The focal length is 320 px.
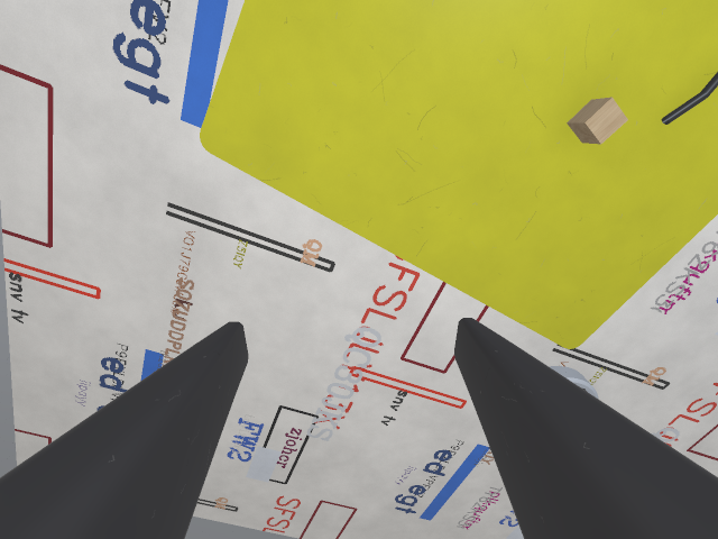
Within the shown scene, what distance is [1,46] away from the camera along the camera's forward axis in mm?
221

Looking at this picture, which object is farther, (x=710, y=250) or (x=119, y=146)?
(x=710, y=250)

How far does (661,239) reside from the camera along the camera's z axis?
28.2cm

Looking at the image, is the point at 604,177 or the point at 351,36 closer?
the point at 351,36

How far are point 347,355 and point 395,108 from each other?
0.23 meters

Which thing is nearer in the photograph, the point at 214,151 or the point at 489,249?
the point at 214,151

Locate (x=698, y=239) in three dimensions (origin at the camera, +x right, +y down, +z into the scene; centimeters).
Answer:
(30.3, -2.7, 28.3)

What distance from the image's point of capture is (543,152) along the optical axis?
25.2 cm

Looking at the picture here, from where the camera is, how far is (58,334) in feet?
1.05

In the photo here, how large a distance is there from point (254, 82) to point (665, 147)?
0.32 meters

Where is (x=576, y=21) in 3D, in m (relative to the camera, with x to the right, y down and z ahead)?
(0.149, -0.170, 0.217)

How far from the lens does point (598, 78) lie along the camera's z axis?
0.23 meters

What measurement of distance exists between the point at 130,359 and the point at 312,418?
0.20 m

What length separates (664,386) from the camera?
0.35 meters

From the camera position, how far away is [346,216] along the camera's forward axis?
0.27 metres

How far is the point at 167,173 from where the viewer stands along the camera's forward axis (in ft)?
0.84

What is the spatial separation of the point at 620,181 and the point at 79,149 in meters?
0.44
